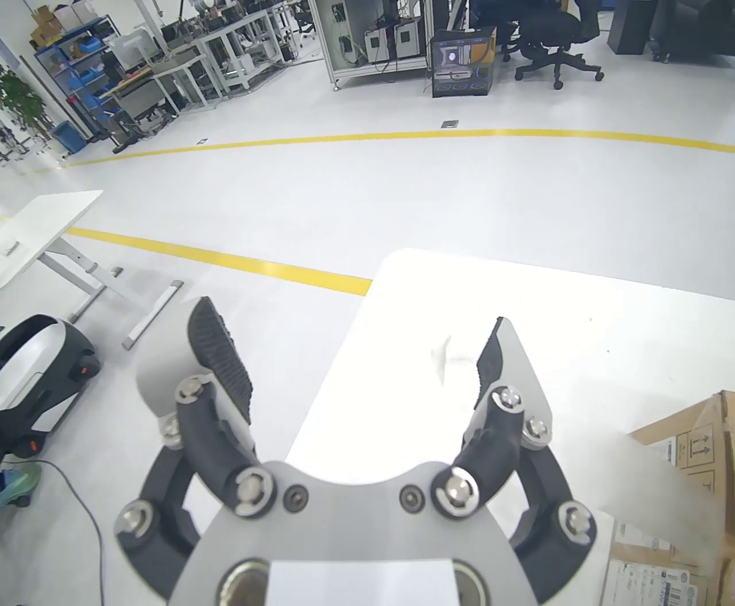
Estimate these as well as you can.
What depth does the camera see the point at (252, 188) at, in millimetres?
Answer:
Estimated at 2087 millimetres.
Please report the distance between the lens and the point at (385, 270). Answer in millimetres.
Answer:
I'd estimate 562 millimetres.
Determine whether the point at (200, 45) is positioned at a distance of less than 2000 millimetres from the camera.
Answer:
nope
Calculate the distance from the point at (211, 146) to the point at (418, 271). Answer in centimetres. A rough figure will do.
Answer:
Looks like 321 centimetres.
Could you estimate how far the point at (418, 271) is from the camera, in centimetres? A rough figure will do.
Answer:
The point at (418, 271) sits about 54 centimetres away.
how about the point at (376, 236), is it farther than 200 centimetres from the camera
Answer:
nope
